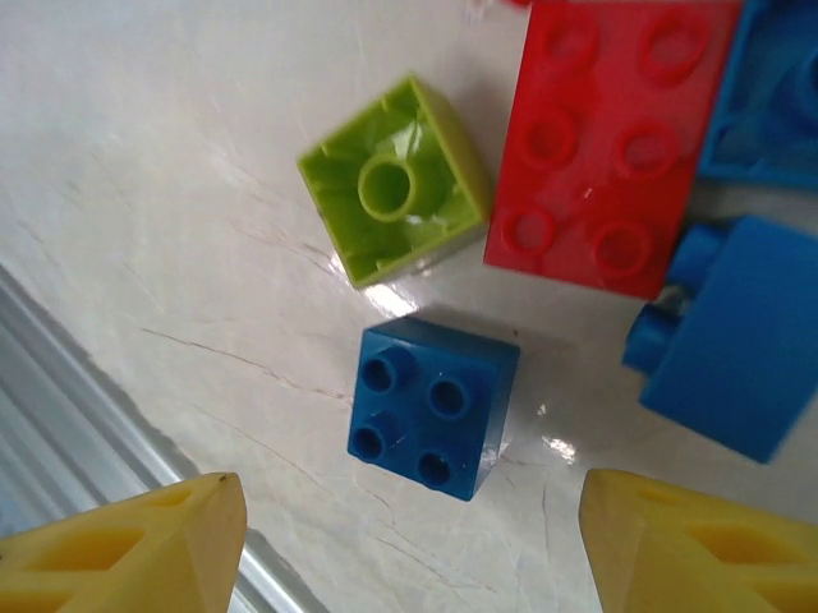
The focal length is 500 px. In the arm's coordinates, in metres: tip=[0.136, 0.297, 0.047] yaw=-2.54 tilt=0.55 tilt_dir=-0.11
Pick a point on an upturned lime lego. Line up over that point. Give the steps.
Upturned lime lego: pixel (396, 179)
Spot straight below the gripper: (437, 469)
Error right in the picture: about -0.011 m
Error up in the picture: about 0.061 m
Picture right, in the arm's axes = (cos(yaw), sin(yaw)) = (cos(-2.54), sin(-2.54)) = (-0.824, -0.566)
Picture up, in the arm's axes = (-sin(yaw), cos(yaw)) = (0.566, -0.824)
Move = error right * picture right + error up * picture up = -0.011 * (-0.824, -0.566) + 0.061 * (0.566, -0.824) = (0.044, -0.044) m
New position = tip + move = (0.136, 0.297) + (0.044, -0.044) = (0.180, 0.253) m
Distance to move = sqrt(0.044^2 + (-0.044)^2) = 0.062 m
Lined up before the move (within 0.02 m)? 0.062 >= 0.02, so no
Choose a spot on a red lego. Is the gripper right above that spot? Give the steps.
Red lego: pixel (611, 141)
Spot straight below the gripper: (437, 469)
Error right in the picture: about 0.031 m
Error up in the picture: about 0.063 m
Picture right, in the arm's axes = (cos(yaw), sin(yaw)) = (cos(-2.54), sin(-2.54)) = (-0.824, -0.566)
Picture up, in the arm's axes = (-sin(yaw), cos(yaw)) = (0.566, -0.824)
Move = error right * picture right + error up * picture up = 0.031 * (-0.824, -0.566) + 0.063 * (0.566, -0.824) = (0.010, -0.069) m
New position = tip + move = (0.136, 0.297) + (0.010, -0.069) = (0.146, 0.228) m
Distance to move = sqrt(0.010^2 + (-0.069)^2) = 0.070 m
Lined up (within 0.02 m)? 0.070 >= 0.02, so no
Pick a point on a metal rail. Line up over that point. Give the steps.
Metal rail: pixel (51, 383)
Spot straight below the gripper: (437, 469)
Error right in the picture: about -0.175 m
Error up in the picture: about -0.005 m, ignoring height (the point only appears above the landing spot because of the viewpoint)
Picture right, in the arm's axes = (cos(yaw), sin(yaw)) = (cos(-2.54), sin(-2.54)) = (-0.824, -0.566)
Picture up, in the arm's axes = (-sin(yaw), cos(yaw)) = (0.566, -0.824)
Move = error right * picture right + error up * picture up = -0.175 * (-0.824, -0.566) + (-0.005) * (0.566, -0.824) = (0.141, 0.103) m
New position = tip + move = (0.136, 0.297) + (0.141, 0.103) = (0.277, 0.400) m
Distance to move = sqrt(0.141^2 + 0.103^2) = 0.175 m
Lined up before the move (within 0.02 m)? 0.175 >= 0.02, so no
